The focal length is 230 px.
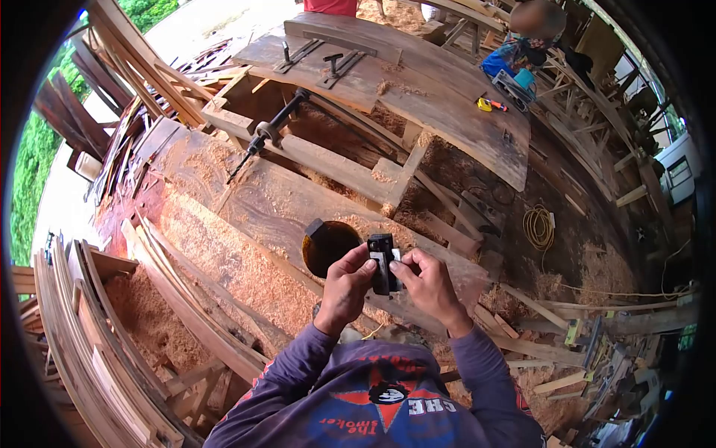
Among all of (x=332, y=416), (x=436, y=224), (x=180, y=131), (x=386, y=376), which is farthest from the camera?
(x=436, y=224)

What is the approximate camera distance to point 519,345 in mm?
857

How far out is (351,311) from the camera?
0.352 meters

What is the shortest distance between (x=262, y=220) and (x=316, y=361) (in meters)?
0.565

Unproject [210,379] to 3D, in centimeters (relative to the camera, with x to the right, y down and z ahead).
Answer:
(-98.0, 98.0, 100.9)

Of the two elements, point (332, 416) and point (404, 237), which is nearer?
point (332, 416)

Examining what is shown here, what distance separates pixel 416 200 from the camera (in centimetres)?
153.8

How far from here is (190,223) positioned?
1503 millimetres

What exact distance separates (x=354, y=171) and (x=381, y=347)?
0.562 meters

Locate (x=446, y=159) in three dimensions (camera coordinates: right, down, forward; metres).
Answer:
(0.696, -0.556, 1.698)

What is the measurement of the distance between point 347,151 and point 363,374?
4.939 ft

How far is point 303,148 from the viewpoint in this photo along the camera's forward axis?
0.801 meters

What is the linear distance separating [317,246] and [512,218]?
5.725 feet

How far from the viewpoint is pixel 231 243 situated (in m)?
1.476

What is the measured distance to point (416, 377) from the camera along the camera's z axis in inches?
16.04

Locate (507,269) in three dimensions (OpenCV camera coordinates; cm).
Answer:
(115.9, 31.5, 151.1)

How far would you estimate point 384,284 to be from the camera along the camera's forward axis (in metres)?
0.387

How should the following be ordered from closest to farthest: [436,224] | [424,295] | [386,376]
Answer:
[424,295]
[386,376]
[436,224]

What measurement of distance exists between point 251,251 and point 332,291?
130.7cm

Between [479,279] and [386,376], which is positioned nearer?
[386,376]

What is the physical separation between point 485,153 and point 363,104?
0.529 meters

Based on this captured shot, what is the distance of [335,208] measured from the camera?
788 mm
